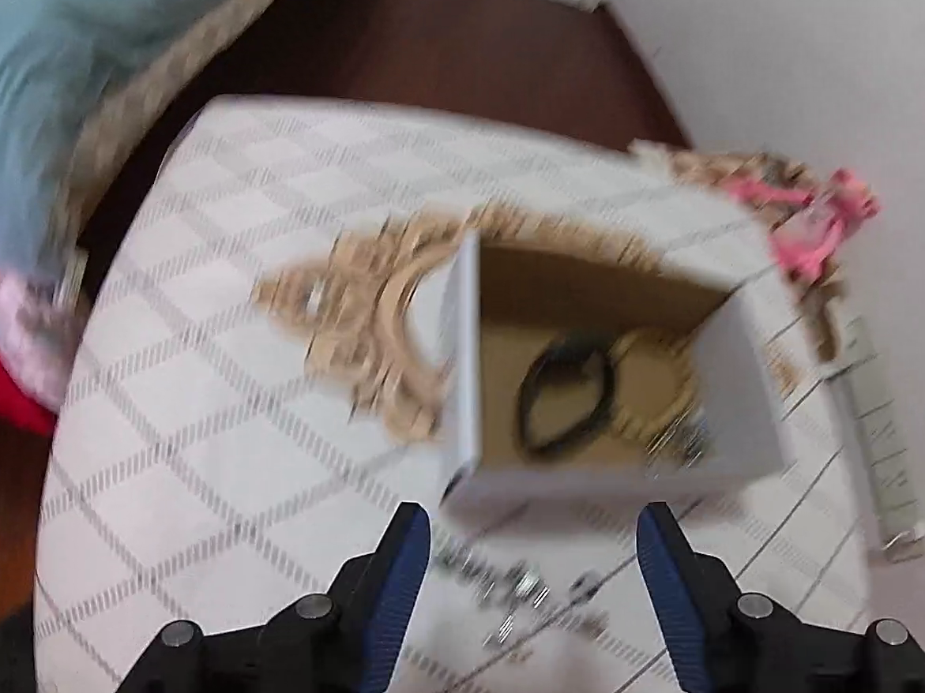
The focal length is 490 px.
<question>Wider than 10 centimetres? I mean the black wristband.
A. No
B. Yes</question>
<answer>A. No</answer>
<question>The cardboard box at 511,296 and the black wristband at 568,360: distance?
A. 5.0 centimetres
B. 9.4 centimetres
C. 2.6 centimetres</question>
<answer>A. 5.0 centimetres</answer>
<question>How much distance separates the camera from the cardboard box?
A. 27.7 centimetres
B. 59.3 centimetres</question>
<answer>A. 27.7 centimetres</answer>
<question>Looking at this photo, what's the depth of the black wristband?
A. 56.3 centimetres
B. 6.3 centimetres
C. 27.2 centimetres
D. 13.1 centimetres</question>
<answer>C. 27.2 centimetres</answer>
